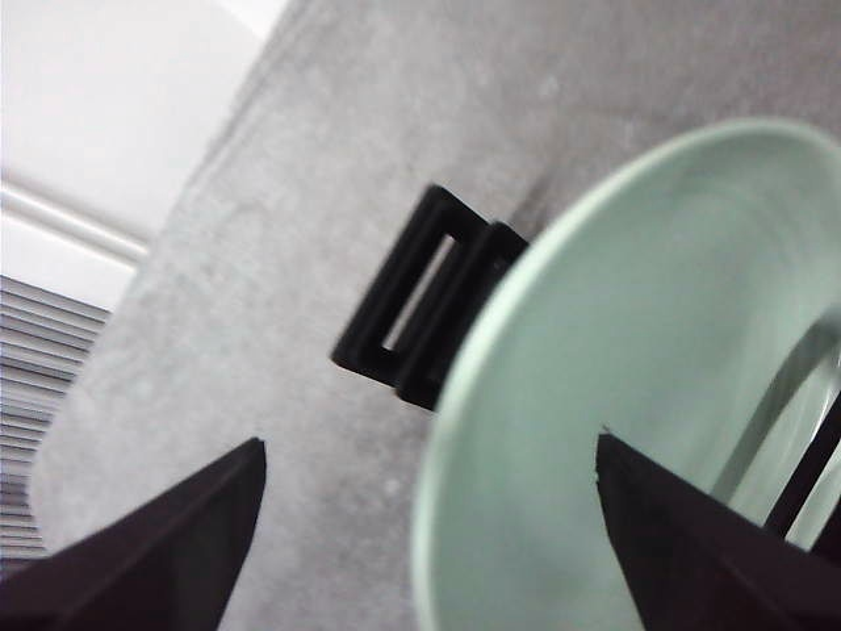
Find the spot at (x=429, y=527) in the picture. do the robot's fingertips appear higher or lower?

higher

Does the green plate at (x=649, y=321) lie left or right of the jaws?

right

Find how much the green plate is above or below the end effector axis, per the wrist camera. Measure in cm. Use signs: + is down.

-0.5

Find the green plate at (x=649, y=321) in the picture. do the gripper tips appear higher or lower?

lower

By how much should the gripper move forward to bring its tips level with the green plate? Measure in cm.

6.2

